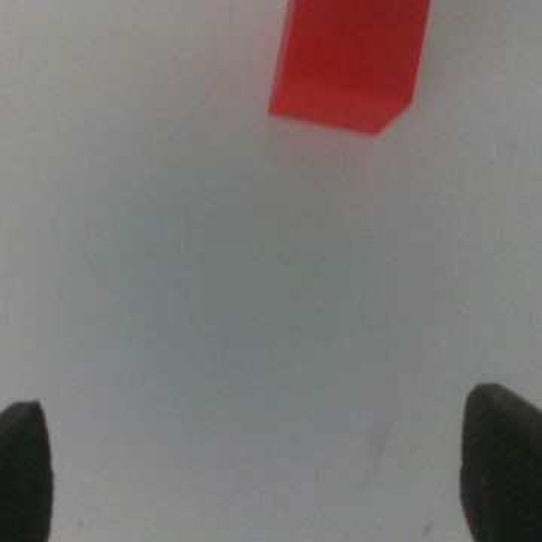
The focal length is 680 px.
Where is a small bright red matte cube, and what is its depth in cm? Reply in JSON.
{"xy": [348, 63], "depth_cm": 25.0}
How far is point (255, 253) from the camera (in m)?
0.30
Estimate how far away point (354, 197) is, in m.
0.30
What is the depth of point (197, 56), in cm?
29.8
